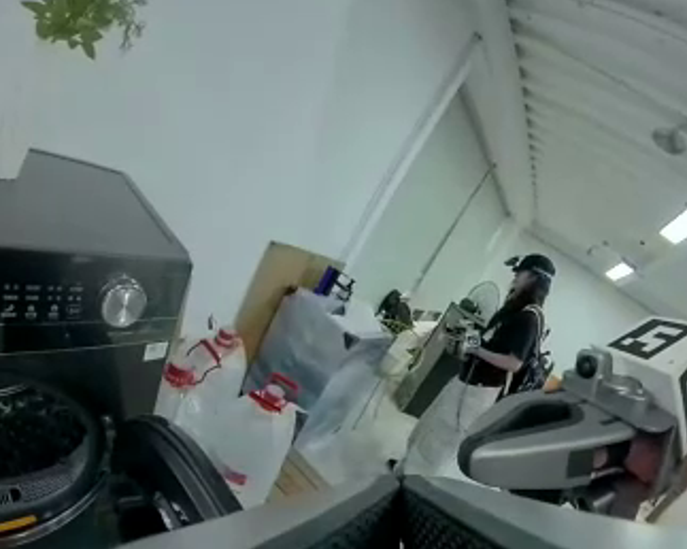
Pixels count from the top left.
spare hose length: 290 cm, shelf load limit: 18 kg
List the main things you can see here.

Black front-load washer, white jugs with red caps, person in a cap, fan, cardboard, green leaves, ceiling lights, gripper

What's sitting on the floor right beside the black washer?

White plastic jugs with red caps and handles are next to it.

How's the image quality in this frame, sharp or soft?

It's fairly soft and low-res, with bright overhead lighting.

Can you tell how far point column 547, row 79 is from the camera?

About 1.96 meters.

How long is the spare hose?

The spare hose is 290 cm long.

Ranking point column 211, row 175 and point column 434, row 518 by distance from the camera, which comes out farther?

Point column 211, row 175.

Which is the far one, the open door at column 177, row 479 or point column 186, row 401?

Point column 186, row 401.

